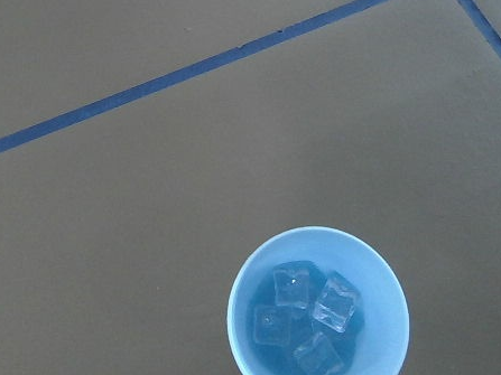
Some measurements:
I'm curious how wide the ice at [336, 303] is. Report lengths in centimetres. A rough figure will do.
Somewhere near 2 cm.
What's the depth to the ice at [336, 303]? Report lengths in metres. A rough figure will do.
Approximately 0.27 m.
